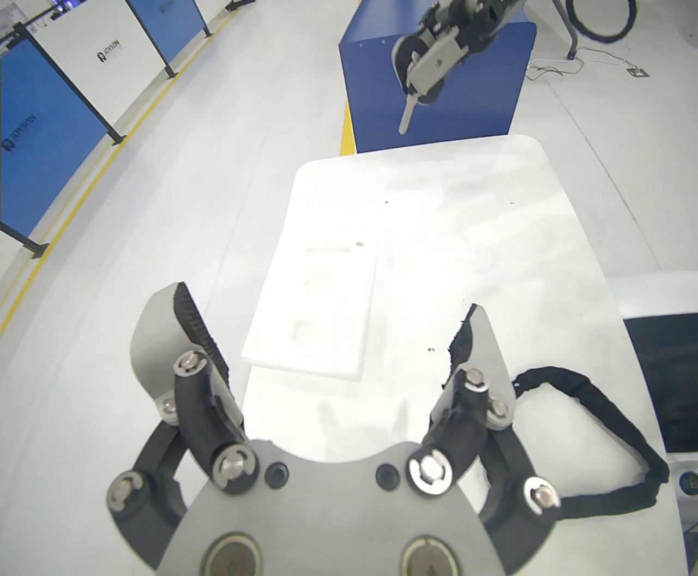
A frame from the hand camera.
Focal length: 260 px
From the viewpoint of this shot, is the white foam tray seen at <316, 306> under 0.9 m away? Yes.
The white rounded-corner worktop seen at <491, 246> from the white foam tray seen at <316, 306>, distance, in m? ~0.34 m
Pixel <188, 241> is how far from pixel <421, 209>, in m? roughly 1.50 m
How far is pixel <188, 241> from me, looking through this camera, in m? It's about 1.59 m away.
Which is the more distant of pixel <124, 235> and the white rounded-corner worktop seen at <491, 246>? I think pixel <124, 235>.
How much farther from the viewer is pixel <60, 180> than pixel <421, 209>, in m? Pixel <60, 180> is 1.59 m farther back.
